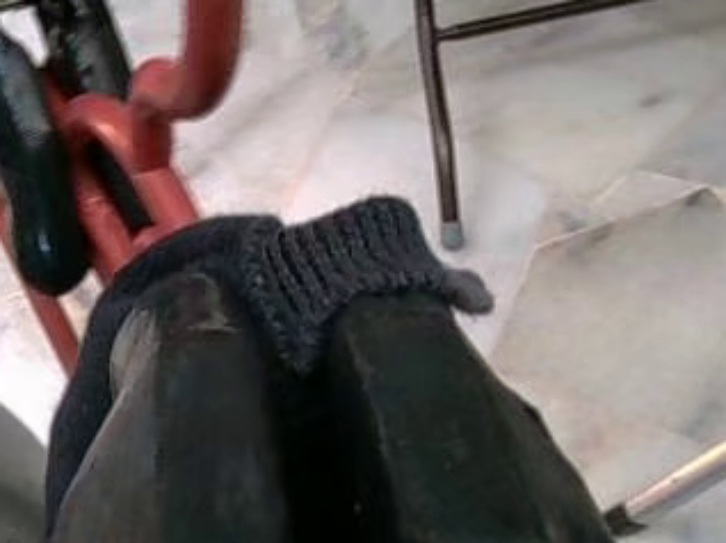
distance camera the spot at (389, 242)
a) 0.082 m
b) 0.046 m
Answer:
a
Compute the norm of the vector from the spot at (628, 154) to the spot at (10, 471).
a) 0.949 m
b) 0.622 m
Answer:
a
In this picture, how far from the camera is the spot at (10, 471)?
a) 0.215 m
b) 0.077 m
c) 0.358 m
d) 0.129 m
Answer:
c
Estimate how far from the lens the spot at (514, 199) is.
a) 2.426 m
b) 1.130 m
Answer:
b
